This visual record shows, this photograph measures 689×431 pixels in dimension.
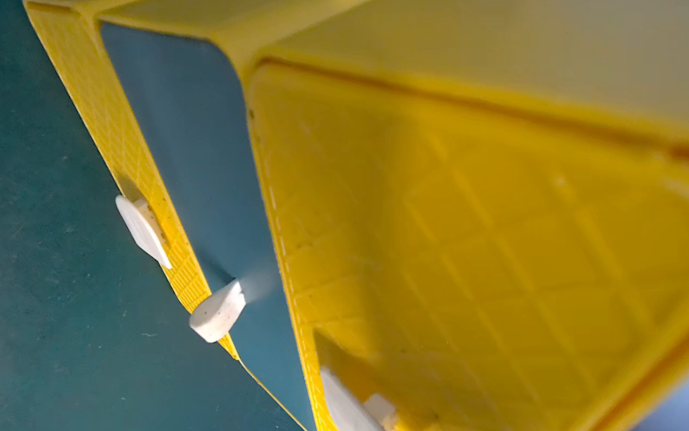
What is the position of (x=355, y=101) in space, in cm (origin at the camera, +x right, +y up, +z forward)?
(0.1, 1.6, 5.7)

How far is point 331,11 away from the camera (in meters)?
0.08

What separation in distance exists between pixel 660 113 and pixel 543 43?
0.02 metres

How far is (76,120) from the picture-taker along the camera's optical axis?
6.74 inches

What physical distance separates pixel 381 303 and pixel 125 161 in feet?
0.45

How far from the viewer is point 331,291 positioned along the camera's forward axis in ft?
0.30

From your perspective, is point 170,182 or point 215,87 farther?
point 170,182

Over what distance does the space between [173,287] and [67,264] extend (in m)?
0.07

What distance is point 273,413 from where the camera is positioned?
44.9cm

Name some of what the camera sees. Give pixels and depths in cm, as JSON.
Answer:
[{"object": "top drawer", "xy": [496, 258], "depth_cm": 5.6}]

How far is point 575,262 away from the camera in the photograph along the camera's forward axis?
49 millimetres

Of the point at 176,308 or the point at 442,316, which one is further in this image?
the point at 176,308

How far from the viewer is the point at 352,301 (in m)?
0.09

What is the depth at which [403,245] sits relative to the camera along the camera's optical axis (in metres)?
0.07

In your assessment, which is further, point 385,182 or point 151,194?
point 151,194

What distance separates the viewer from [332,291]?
0.09 m

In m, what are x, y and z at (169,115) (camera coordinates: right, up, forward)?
(-0.051, 0.026, 0.101)

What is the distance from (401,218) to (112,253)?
0.21 m
